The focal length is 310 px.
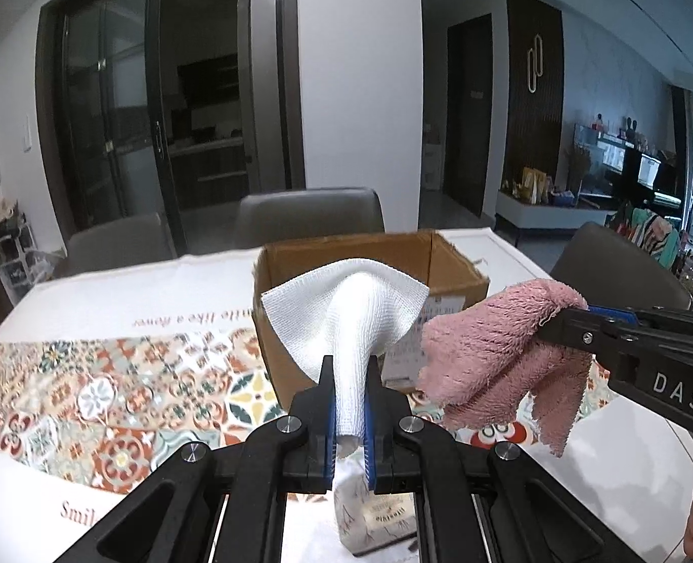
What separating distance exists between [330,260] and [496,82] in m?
2.740

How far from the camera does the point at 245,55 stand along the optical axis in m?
1.256

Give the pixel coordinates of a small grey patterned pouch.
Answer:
[378, 524]

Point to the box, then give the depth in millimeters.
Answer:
(449, 266), 375 millimeters

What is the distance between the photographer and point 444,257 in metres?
0.386

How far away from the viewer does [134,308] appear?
1.733 ft

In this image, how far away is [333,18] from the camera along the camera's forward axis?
103.5 centimetres

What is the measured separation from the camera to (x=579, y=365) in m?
0.127

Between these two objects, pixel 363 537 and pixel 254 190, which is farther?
pixel 254 190

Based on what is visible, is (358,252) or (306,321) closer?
(306,321)

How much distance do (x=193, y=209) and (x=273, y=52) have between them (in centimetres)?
248.4

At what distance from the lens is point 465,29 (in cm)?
223.3

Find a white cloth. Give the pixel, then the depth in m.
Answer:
(348, 311), 0.116 m

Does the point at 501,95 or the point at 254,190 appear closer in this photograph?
the point at 254,190

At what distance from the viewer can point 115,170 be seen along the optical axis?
1293 mm

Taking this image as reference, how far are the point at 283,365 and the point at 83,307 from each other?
23.47 inches

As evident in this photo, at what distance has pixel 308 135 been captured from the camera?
52.55 inches

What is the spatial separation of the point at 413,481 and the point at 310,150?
1.484 meters

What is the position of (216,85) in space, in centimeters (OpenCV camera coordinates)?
(-143.7, -216.1, 271.9)

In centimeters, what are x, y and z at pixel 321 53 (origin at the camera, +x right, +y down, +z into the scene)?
(-11.5, -102.9, 112.7)
